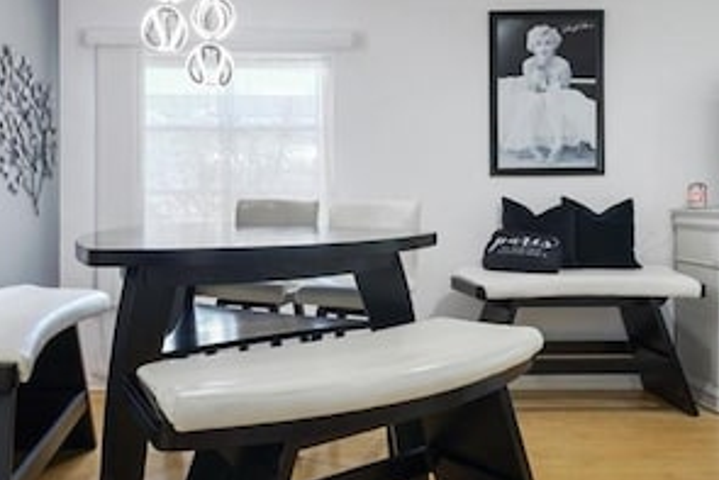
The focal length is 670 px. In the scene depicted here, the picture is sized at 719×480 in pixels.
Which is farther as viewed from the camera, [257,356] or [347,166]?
[347,166]

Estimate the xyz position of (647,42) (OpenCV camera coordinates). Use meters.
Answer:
(1.59, -1.12, 3.91)

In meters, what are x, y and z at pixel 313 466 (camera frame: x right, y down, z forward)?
(-0.19, 0.87, 2.66)

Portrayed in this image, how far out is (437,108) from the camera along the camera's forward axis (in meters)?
3.80

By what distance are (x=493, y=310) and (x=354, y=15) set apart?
5.77 ft

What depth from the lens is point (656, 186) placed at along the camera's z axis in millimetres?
3939

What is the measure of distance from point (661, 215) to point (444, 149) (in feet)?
4.14

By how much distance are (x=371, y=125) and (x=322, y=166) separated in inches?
14.1

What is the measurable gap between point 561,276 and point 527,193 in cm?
60

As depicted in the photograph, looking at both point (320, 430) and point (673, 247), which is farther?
point (673, 247)

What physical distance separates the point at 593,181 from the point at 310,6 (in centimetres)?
185

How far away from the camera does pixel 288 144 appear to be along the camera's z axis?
3679 millimetres

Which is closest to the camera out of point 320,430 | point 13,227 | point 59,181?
point 320,430

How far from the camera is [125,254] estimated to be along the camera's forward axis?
1479mm

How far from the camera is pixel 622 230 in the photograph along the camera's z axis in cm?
381

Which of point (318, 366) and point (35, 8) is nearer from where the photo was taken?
point (318, 366)

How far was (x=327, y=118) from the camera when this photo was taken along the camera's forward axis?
3711 millimetres

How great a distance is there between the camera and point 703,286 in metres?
3.62

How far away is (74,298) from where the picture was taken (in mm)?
2274

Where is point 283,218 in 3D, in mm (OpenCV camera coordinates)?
(-333, -99, 2849)

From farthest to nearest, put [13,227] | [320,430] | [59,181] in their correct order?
[59,181] → [13,227] → [320,430]

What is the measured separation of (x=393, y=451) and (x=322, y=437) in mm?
1192

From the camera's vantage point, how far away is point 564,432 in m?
3.18
